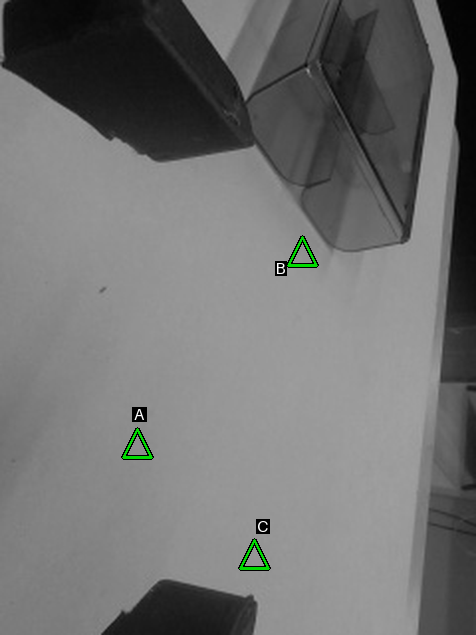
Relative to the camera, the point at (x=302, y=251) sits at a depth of 265 mm.
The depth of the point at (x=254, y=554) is 201 mm.
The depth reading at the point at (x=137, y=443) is 158 mm.
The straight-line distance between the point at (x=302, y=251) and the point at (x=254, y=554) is 170 mm.
